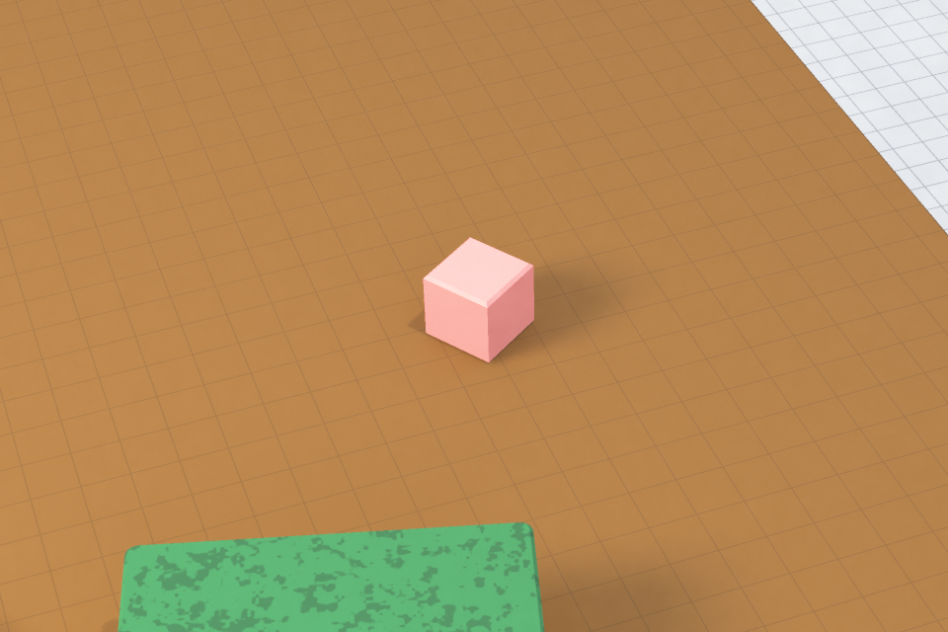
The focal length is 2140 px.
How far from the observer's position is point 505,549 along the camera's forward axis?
54.8 centimetres

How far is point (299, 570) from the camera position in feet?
1.786

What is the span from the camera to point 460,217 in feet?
2.317

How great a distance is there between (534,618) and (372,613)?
0.040 m

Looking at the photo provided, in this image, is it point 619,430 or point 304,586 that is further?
point 619,430

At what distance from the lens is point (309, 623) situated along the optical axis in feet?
1.742

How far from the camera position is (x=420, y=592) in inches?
21.17

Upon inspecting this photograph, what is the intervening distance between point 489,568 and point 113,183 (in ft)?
0.809

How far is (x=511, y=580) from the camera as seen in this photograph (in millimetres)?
540

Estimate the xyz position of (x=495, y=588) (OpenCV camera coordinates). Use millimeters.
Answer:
(5, 68, 538)

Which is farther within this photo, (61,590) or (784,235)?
(784,235)

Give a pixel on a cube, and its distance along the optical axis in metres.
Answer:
(479, 299), 0.638 metres

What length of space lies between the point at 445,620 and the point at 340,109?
271 mm

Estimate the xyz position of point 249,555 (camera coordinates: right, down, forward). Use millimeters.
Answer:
(-58, 61, 549)

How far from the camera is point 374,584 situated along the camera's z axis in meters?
0.540

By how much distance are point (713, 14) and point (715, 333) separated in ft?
0.586

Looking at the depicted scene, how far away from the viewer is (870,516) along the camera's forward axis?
23.63 inches

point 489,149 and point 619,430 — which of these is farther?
point 489,149
